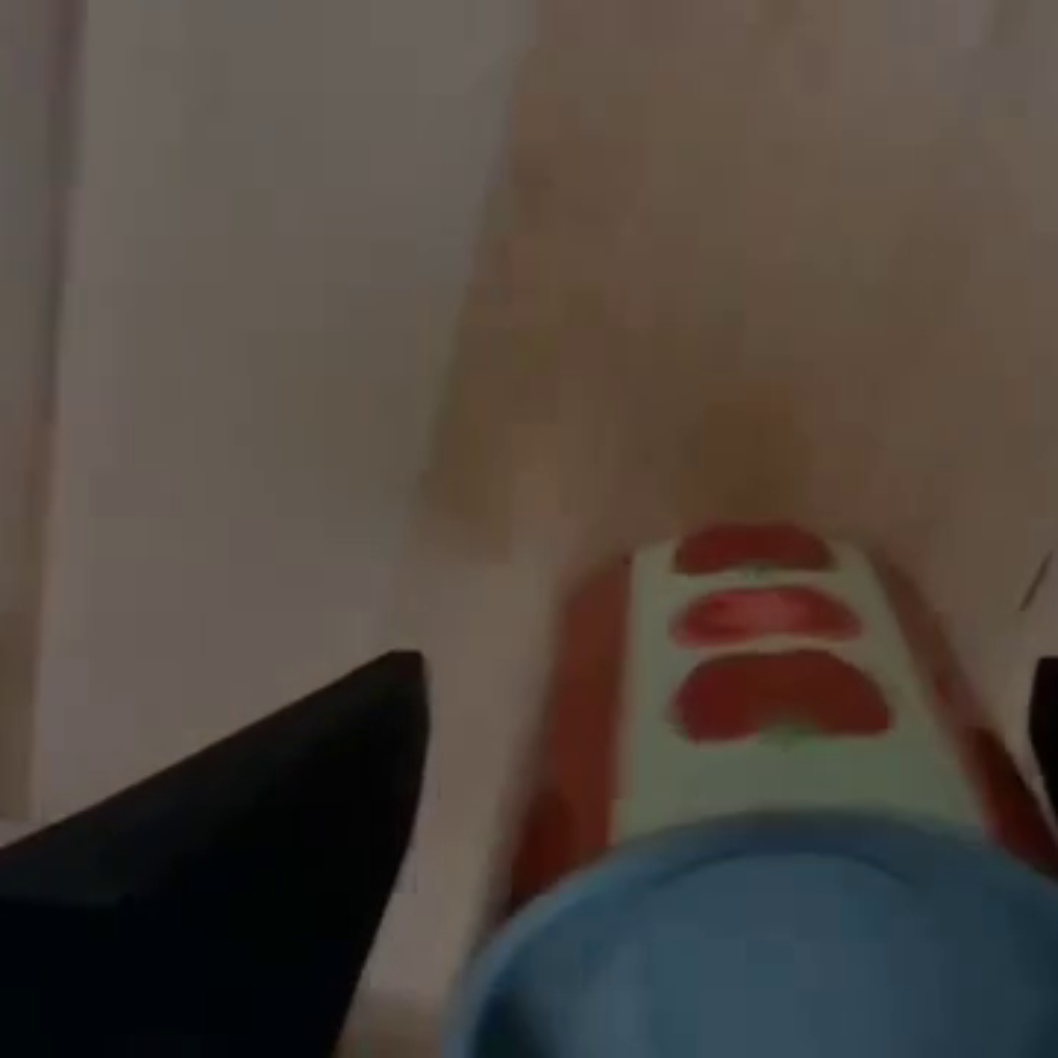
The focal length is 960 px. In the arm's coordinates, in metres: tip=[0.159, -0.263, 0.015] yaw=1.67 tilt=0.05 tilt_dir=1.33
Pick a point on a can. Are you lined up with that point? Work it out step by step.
Can: pixel (786, 794)
Spot straight below the gripper: (746, 705)
Offset right in the image ≈ -0.002 m
Offset up in the image ≈ 0.010 m, ignoring height (the point only appears below the landing spot because of the viewpoint)
Image right, in the arm's axes = (cos(yaw), sin(yaw)) = (cos(1.67), sin(1.67)) = (-0.099, 0.995)
Image up, in the arm's axes = (-sin(yaw), cos(yaw)) = (-0.995, -0.099)
Move = offset right · image right + offset up · image up = -0.002 · (-0.099, 0.995) + 0.010 · (-0.995, -0.099) = (-0.010, -0.003) m
New position = tip + move = (0.159, -0.263) + (-0.010, -0.003) = (0.149, -0.266) m
Length of the move = √((-0.010)² + (-0.003)²) = 0.010 m
Lined up (within 0.02 m)? 0.010 < 0.02, so yes
